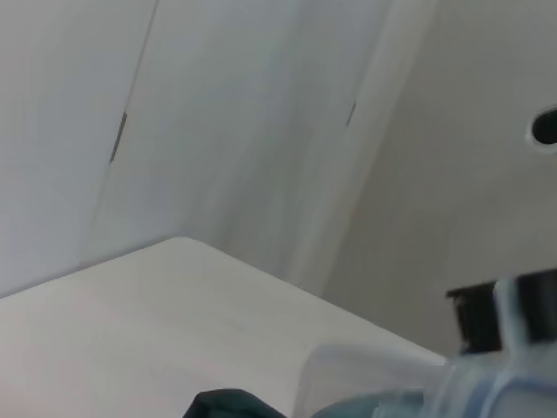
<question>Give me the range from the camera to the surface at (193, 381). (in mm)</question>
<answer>Its depth is about 604 mm.</answer>
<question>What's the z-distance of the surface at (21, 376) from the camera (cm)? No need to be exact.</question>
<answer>The surface at (21, 376) sits about 53 cm away.</answer>
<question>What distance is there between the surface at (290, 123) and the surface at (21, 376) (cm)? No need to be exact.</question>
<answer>I'd say 64 cm.</answer>
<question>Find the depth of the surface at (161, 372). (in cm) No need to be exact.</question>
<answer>Approximately 60 cm.</answer>
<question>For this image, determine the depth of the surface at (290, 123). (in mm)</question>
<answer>That's 1091 mm.</answer>
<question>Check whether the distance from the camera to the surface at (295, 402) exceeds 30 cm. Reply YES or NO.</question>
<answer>YES.</answer>
